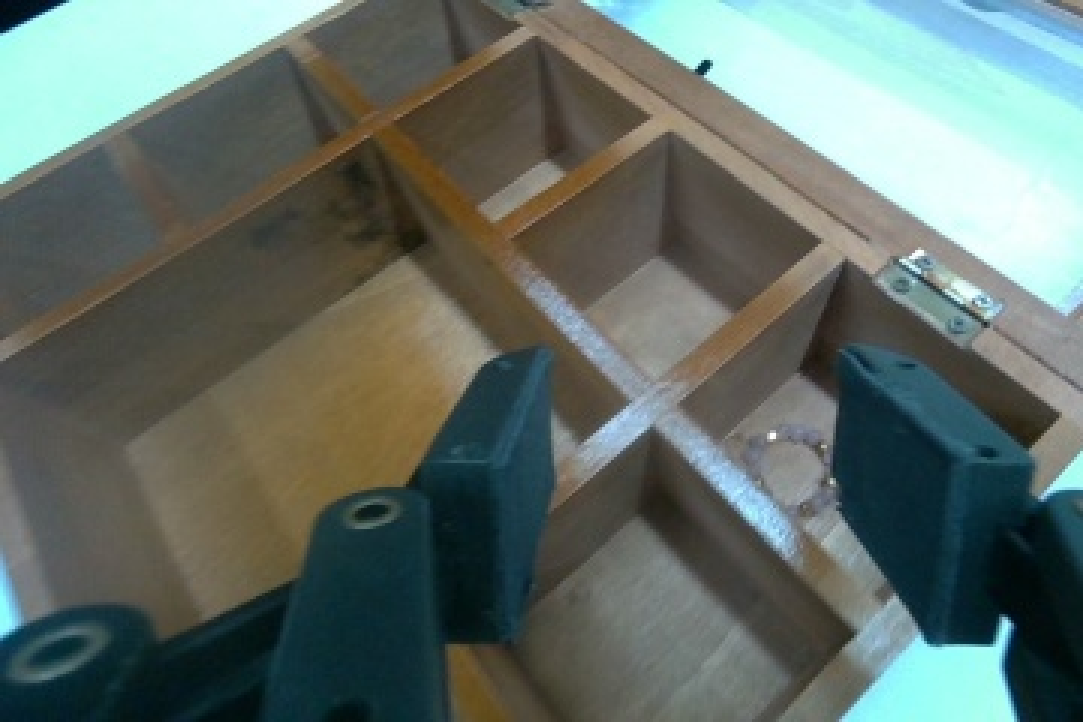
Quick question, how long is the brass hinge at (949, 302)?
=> ~2.5 centimetres
